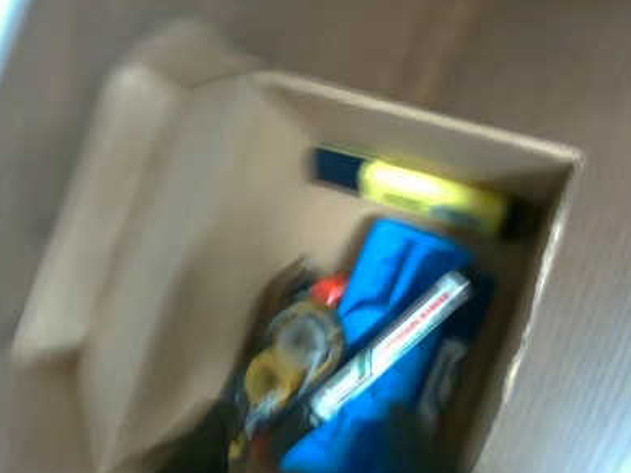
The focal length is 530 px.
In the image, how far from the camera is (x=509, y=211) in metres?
0.268

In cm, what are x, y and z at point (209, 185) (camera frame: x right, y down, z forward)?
(-4.8, -2.3, 23.9)

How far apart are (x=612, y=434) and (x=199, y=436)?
0.252 meters

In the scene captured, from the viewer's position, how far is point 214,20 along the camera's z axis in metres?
0.359

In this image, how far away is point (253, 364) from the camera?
0.283m

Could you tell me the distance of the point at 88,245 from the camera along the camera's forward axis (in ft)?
1.108

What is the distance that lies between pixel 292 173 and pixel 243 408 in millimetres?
132

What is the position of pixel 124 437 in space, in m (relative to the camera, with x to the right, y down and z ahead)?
(-0.085, 0.090, 0.233)

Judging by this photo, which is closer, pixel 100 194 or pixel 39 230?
pixel 100 194

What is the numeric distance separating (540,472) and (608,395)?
0.167 feet

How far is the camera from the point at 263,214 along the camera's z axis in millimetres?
293

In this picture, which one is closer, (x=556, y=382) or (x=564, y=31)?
(x=556, y=382)

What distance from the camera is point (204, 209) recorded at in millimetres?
243

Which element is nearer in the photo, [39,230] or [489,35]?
[489,35]

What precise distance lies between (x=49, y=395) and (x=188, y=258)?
0.191 meters

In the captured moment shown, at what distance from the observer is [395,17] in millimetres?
322

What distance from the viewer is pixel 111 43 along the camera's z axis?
382 millimetres

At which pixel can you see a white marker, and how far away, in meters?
(405,328), 0.252 meters
